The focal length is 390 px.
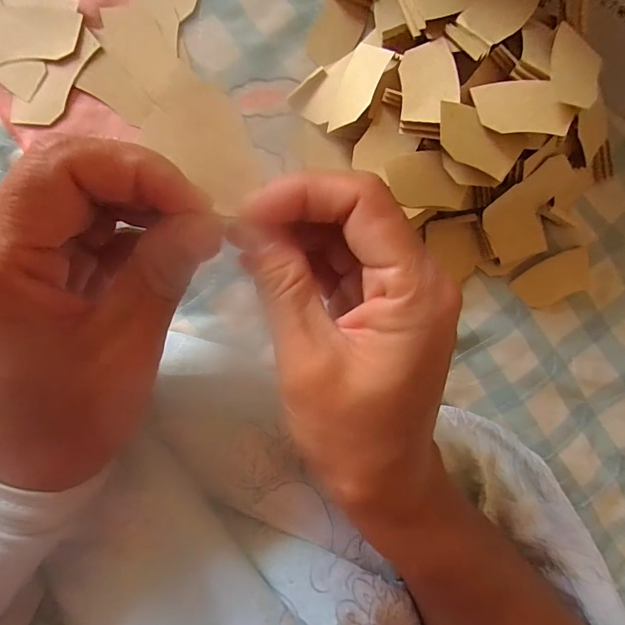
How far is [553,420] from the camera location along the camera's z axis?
0.791 ft

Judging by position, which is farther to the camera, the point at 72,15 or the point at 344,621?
the point at 72,15

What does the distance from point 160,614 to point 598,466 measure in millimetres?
260

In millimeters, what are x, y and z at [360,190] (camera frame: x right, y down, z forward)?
(15, -37, 120)

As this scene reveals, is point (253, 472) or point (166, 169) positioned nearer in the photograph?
point (166, 169)

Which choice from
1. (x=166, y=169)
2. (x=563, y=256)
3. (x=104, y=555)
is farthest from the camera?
(x=563, y=256)

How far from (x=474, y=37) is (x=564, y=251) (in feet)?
0.42

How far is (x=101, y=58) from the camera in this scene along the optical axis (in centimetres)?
20.6

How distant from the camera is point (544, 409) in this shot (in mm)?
240

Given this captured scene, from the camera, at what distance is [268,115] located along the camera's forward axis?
0.21 meters

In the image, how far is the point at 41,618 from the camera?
0.17 m

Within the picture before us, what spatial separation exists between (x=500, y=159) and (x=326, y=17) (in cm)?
12.5

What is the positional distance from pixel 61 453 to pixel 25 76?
0.646 ft

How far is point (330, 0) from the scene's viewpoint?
0.21 meters

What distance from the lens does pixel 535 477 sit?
0.23 metres

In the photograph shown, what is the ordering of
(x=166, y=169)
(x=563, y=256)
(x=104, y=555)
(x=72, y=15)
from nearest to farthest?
1. (x=166, y=169)
2. (x=104, y=555)
3. (x=72, y=15)
4. (x=563, y=256)

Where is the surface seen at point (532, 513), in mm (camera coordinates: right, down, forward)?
(131, 120, 234)

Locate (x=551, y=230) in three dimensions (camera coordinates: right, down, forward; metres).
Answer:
(0.141, -0.048, 0.231)

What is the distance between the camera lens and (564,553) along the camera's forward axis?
0.23m

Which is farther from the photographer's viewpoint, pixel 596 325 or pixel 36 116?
pixel 596 325

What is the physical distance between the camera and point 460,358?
0.782ft

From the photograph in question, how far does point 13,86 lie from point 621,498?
1.398ft

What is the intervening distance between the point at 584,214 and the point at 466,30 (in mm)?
133
